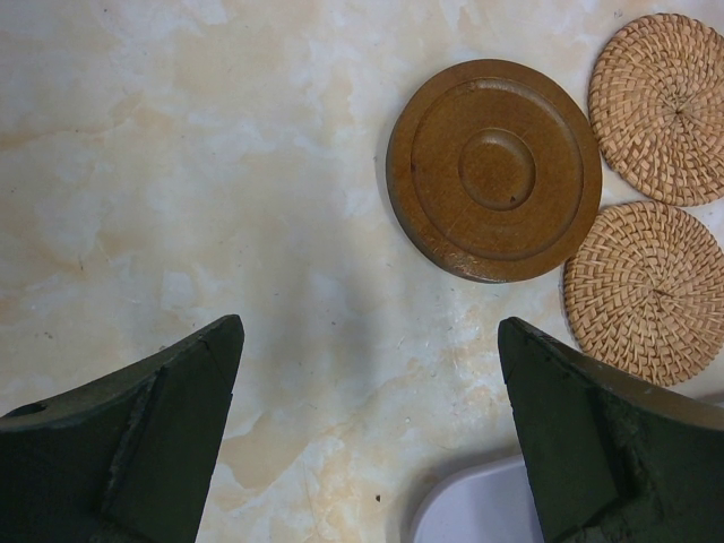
Ignoring sideways offset, the dark wooden coaster at (493,163) is ahead of the fingertips along the approach axis by 99 mm.
The TCP must translate sideways to align with the tan woven round coaster at (657,82), by 155 mm right.
Aligning the TCP with the dark wooden coaster at (493,163) requires a shift to the right.
In the pointing direction, the distance still to close between the jaws and the tan woven round coaster at (657,82) is 152 mm.
